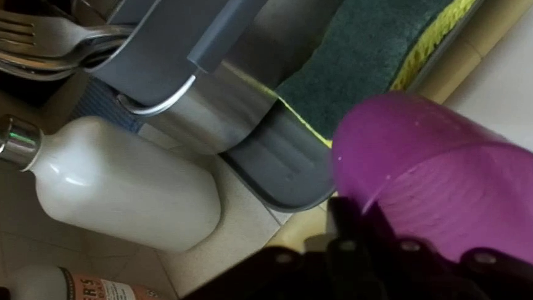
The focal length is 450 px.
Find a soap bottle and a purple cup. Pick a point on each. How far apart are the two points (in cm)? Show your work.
Soap bottle: pixel (119, 187), depth ≈ 30.3 cm
Purple cup: pixel (465, 192), depth ≈ 19.7 cm
Gap across the image ≈ 18.5 cm
Depth gap = 30.3 − 19.7 = 10.6 cm
Distance = √(gap across the image² + depth gap²) = √(18.5² + 10.6²) = 21.3 cm
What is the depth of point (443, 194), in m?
0.205
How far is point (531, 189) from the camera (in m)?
0.172
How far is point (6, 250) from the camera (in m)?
0.394
